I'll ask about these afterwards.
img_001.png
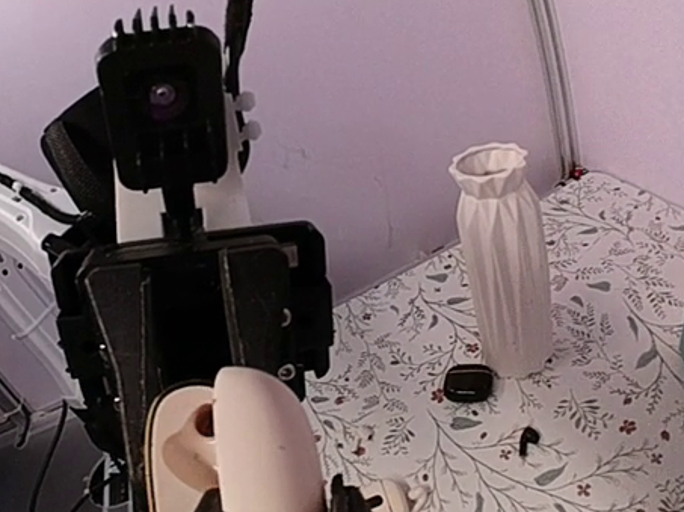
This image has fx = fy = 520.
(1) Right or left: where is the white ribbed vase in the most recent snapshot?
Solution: Right
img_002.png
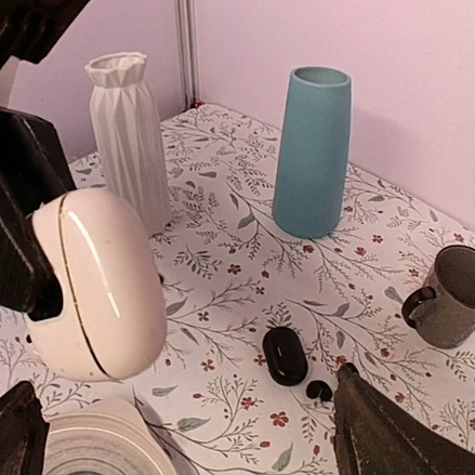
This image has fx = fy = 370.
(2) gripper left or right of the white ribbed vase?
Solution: Right
